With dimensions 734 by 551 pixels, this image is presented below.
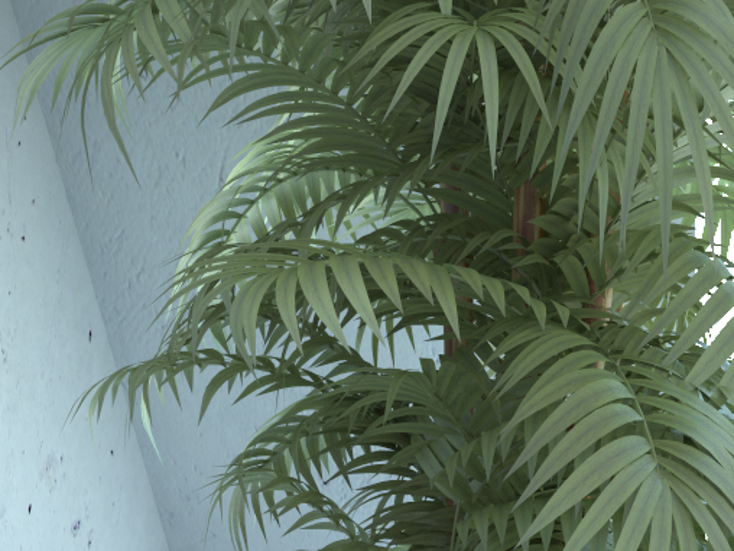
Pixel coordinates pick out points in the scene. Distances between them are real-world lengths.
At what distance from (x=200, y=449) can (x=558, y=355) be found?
5.48 feet

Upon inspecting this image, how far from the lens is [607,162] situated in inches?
40.6

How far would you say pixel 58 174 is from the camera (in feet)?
7.71

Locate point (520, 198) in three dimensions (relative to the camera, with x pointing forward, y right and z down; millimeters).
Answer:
(1164, 137, -67)

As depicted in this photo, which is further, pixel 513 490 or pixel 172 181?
pixel 172 181

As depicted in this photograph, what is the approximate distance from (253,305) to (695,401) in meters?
0.28

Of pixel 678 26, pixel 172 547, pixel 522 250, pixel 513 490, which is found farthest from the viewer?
pixel 172 547

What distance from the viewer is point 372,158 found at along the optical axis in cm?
120

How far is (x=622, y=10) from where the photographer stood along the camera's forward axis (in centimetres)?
73

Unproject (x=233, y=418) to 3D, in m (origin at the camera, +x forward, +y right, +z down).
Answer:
(2.54, -0.27, 0.29)

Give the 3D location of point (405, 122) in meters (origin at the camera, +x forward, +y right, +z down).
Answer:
(1.15, 0.03, -0.13)

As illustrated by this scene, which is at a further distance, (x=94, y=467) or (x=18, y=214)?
(x=94, y=467)

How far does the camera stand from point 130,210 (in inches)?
92.6

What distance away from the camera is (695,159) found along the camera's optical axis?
68 cm

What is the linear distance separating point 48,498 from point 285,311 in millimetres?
1686

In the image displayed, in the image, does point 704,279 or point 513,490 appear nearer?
point 704,279

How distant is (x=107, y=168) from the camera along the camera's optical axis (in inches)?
91.3

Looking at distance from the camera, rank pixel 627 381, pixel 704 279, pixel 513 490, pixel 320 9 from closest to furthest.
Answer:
pixel 627 381 → pixel 704 279 → pixel 320 9 → pixel 513 490

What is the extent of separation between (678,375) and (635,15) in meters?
0.25

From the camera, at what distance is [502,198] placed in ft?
3.87

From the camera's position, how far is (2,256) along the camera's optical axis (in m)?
2.18

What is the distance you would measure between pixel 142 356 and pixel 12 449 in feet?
1.30

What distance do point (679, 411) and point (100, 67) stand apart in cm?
163
